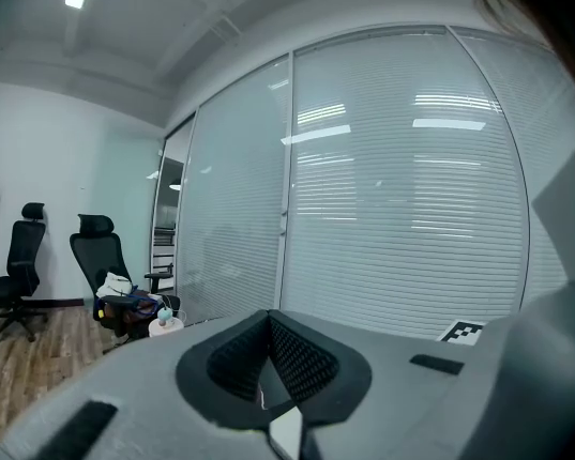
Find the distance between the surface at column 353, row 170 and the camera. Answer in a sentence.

From the lens, the surface at column 353, row 170 is about 656 millimeters away.

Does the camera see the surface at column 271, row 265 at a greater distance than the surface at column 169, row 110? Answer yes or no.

No.

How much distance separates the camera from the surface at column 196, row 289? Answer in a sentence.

The photo places the surface at column 196, row 289 at a depth of 1100 millimeters.

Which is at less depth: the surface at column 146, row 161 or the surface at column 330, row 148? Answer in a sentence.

Looking at the surface at column 146, row 161 and the surface at column 330, row 148, what sits nearer the lens is the surface at column 330, row 148.

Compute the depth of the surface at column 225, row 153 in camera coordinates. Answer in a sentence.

Seen from the camera, the surface at column 225, row 153 lies at a depth of 1031 millimeters.

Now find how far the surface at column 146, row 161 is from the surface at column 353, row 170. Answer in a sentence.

The estimated distance from the surface at column 146, row 161 to the surface at column 353, row 170 is 2528 millimeters.

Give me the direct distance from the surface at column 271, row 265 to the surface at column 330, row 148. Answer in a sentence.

The segment joining the surface at column 271, row 265 and the surface at column 330, row 148 has a length of 636 millimeters.

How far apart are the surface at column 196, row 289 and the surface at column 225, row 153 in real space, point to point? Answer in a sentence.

In the real scene, the surface at column 196, row 289 and the surface at column 225, row 153 are separated by 1067 millimeters, point to point.

